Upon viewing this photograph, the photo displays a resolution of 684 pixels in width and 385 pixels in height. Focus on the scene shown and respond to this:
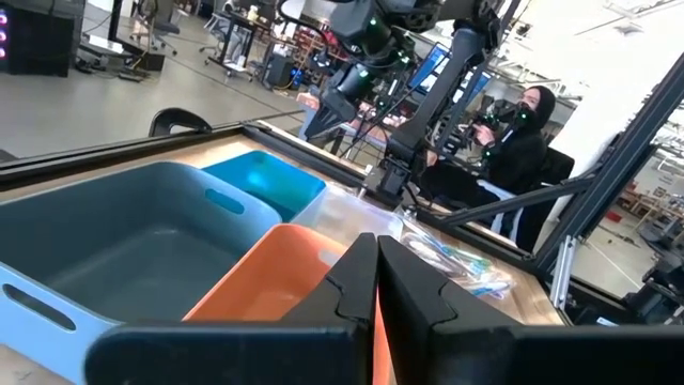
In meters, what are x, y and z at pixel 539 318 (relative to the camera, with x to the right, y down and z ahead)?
(0.329, 0.207, 0.579)

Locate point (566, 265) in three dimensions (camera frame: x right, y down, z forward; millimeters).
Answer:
(448, 141, 691)

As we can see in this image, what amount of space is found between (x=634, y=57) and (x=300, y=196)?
5005mm

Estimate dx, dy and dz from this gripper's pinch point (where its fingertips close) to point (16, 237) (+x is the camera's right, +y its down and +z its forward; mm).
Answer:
(-234, 10, 125)

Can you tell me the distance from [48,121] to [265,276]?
280.1 cm

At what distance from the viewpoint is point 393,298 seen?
0.269 ft

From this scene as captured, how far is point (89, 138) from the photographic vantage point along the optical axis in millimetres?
2317

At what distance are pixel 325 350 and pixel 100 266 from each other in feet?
1.147

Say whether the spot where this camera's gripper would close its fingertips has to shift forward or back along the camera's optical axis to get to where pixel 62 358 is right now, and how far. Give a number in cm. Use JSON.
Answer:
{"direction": "forward", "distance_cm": 9.7}

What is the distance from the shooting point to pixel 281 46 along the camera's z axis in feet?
15.720

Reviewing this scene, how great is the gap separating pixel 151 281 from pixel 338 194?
292mm

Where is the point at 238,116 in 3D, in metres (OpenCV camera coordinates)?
(-1.254, -0.948, 4.125)

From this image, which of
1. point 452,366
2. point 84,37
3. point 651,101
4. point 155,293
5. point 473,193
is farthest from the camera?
point 84,37

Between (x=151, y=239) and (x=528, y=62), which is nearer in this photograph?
(x=151, y=239)

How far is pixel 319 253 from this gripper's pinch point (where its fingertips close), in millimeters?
254

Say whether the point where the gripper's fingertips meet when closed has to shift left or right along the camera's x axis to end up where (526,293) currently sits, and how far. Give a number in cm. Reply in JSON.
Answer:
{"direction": "right", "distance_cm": 33.3}

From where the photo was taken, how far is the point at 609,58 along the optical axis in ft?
13.102

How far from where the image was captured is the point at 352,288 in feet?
0.231

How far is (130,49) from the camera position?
148.60 inches

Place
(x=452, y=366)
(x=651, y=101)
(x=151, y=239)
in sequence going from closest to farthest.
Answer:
1. (x=452, y=366)
2. (x=151, y=239)
3. (x=651, y=101)

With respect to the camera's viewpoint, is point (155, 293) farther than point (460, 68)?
No

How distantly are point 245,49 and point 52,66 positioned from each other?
2.503 metres

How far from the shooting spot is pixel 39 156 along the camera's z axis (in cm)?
38.8

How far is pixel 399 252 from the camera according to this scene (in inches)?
3.52

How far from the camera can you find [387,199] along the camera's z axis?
75.7 cm

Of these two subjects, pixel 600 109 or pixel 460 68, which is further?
pixel 600 109

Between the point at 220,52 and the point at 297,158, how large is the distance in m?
5.069
